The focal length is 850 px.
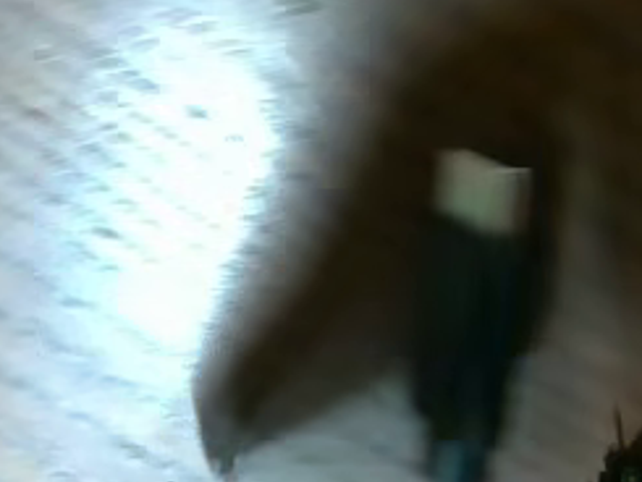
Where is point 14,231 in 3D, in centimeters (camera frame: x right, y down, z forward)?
(-3.3, -0.1, 9.5)

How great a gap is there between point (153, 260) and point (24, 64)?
0.078 feet

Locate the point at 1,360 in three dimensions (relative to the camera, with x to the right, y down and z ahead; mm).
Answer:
(-38, 14, 104)

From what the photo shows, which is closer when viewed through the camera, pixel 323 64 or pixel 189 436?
pixel 323 64

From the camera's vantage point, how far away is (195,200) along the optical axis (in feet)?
0.288

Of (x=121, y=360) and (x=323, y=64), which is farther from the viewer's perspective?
(x=121, y=360)

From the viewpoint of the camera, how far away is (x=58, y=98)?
86 millimetres

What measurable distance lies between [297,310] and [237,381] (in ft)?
0.041

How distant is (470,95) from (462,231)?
0.013 meters

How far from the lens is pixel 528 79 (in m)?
0.074

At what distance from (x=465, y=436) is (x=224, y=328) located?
0.029 meters

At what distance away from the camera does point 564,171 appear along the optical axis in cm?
7.7

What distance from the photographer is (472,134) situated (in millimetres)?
78

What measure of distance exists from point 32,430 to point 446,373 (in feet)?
0.178

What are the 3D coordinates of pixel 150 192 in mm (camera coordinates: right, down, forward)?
(-17, -5, 88)

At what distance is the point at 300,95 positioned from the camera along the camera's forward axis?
0.080 m

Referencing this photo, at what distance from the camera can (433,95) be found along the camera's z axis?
3.02 inches

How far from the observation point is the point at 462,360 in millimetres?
87

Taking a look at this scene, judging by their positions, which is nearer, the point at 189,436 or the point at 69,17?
the point at 69,17

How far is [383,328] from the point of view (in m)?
0.090
